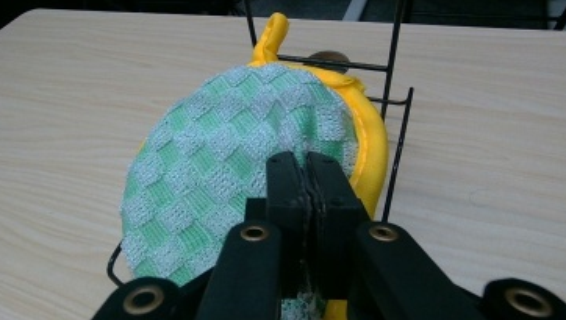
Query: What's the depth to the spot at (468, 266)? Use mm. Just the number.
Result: 218
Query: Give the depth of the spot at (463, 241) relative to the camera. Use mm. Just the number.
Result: 228
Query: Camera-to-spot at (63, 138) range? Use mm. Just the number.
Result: 351
